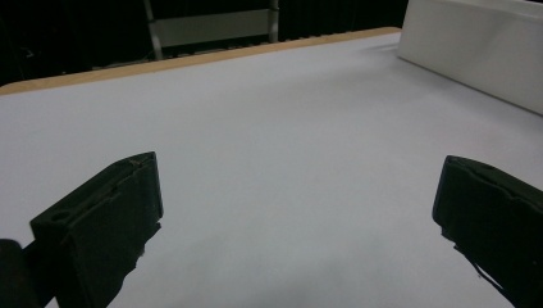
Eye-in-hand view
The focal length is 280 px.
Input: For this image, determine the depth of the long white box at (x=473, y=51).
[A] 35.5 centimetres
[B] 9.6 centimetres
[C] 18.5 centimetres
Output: A
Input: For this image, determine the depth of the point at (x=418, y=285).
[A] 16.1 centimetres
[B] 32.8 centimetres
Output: A
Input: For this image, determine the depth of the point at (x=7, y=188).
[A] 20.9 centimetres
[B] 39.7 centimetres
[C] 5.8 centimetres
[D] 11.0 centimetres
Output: A
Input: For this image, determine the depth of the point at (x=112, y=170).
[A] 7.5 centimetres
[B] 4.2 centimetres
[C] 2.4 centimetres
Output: A
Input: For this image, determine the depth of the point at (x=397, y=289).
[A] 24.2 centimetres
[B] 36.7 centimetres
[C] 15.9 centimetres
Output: C
